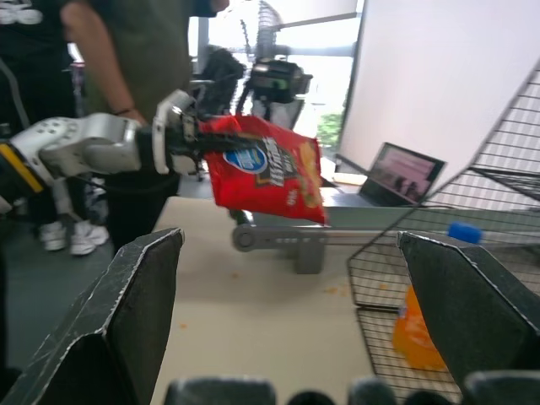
In this image, which is closer: point column 229, row 272 or point column 141, row 154?
Answer:
Point column 141, row 154
How far away from the viewer does point column 221, row 130 sit in cm? A rough figure will do.
Answer:
40 centimetres
Find out if point column 446, row 287 is farther than 14 centimetres from the camera
Answer:
No
